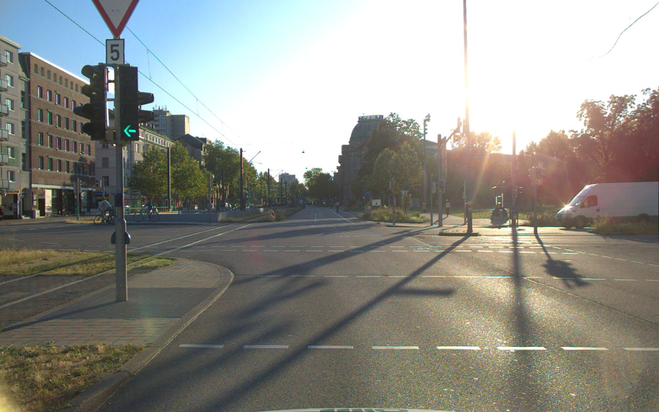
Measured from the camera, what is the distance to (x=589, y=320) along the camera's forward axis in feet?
24.2

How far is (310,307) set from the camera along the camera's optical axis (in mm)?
8165

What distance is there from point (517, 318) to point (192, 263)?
29.0 feet

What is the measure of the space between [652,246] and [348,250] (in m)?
11.5

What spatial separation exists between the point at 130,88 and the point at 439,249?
40.2 ft

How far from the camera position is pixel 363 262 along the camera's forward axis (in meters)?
14.5

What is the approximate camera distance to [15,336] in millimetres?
6330

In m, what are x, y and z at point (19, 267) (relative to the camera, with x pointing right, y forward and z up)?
(-7.57, 13.29, -1.48)

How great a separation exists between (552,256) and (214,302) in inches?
466

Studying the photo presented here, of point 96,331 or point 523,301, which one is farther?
point 523,301

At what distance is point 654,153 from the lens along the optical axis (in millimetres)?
60691

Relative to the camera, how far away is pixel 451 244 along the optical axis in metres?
20.5

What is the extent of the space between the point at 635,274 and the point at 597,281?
7.12 feet

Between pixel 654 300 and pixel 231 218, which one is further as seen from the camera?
pixel 231 218

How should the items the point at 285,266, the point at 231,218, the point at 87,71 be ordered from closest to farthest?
the point at 87,71
the point at 285,266
the point at 231,218

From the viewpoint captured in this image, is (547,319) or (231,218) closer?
(547,319)

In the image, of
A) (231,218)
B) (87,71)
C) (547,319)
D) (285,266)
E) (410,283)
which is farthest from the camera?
(231,218)

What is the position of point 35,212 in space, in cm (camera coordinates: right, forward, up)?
(-3961, 7343, -125)

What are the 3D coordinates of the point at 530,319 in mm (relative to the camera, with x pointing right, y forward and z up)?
(2638, 7484, -1497)

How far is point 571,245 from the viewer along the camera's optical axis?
20229 millimetres

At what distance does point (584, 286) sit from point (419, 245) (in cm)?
951

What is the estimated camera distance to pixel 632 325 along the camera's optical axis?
7130mm

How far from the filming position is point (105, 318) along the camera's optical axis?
7.38 meters
